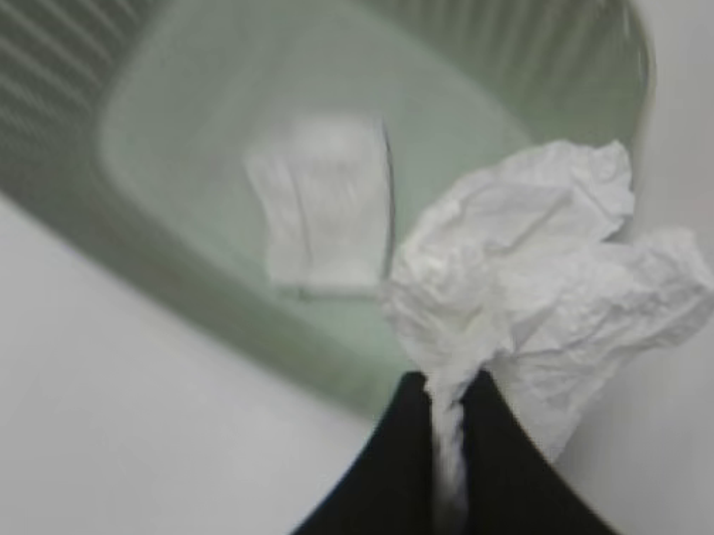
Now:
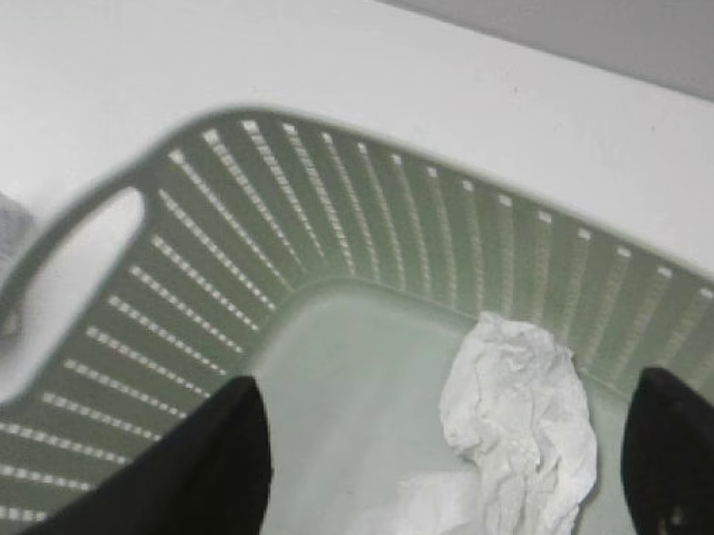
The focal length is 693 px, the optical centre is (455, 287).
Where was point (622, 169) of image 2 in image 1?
out of view
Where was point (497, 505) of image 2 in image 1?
[360, 156]
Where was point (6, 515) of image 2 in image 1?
out of view
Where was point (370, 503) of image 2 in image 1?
[257, 148]
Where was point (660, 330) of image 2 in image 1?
[496, 8]
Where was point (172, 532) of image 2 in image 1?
on the gripper
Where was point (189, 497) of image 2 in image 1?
on the gripper
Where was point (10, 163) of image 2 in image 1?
out of view
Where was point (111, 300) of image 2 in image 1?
out of view
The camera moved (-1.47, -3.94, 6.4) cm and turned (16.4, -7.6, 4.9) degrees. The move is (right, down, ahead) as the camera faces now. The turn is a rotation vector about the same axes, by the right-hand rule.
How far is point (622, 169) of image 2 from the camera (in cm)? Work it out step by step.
Same point in image 1: out of view, so can't triangulate
Depth ≈ 27.5 cm
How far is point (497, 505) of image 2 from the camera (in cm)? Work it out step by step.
Same point in image 1: (360, 156)
Lens distortion: small
Corrected for the turn = (360, 156) rotated by (-16.4, 7.6, -4.9) degrees = (451, 361)
Shift in y = 361 − 505 = -144 px
Pixels from centre = 361 − 287 = 74 px
Depth = (focal length × move down − pixels from centre × move ahead) / shift = (693 × (-3.94) − 74 × 6.4) / (-144) = (-2730.42 − 473.6) / (-144) = -3204.02 / (-144) = 22.3 cm
